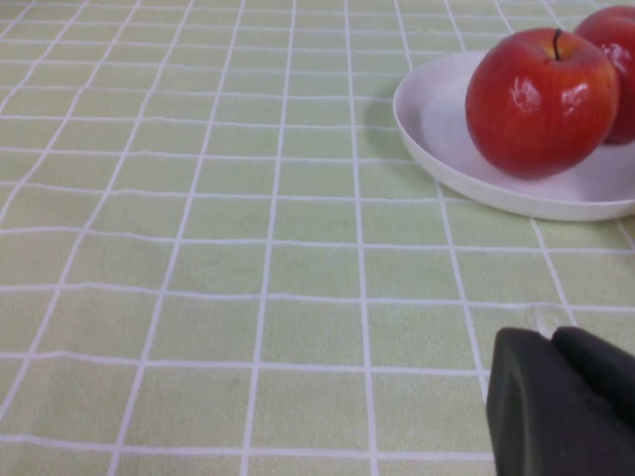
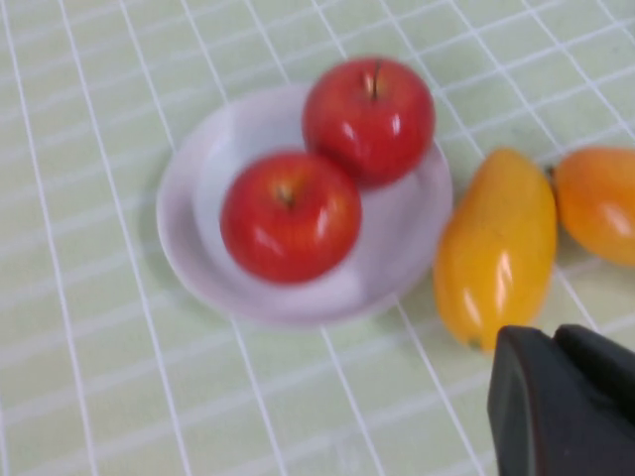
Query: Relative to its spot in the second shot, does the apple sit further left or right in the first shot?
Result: right
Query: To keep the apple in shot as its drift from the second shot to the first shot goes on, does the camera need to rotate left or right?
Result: right
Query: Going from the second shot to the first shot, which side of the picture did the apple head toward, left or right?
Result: right
